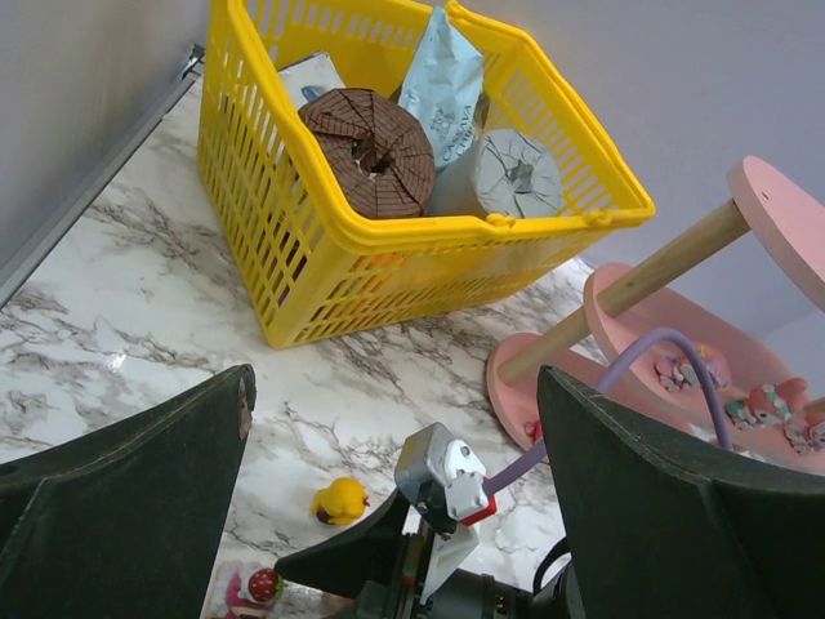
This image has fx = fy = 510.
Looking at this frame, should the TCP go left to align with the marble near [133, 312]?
yes

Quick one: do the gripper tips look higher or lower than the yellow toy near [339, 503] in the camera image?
higher

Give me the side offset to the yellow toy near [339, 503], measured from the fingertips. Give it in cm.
5.7 centimeters to the left

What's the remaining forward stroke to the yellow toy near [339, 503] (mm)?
68 millimeters

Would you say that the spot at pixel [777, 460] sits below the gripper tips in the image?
yes

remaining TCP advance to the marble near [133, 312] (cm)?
21.9 centimeters

